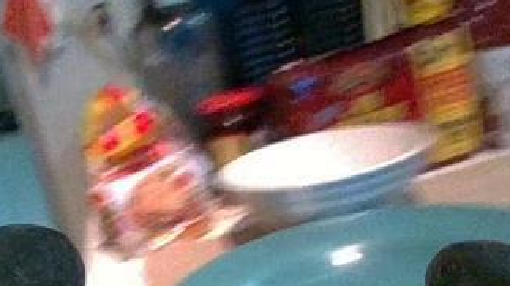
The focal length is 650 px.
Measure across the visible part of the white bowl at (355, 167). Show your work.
True span ≈ 13.6 cm
Edge pixels: (227, 192), (427, 154)
Span in pixels = √((427 - 227)² + (192 - 154)²) = 204 px
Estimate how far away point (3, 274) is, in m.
0.08
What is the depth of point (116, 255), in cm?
55.6
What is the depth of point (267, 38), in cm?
75.5
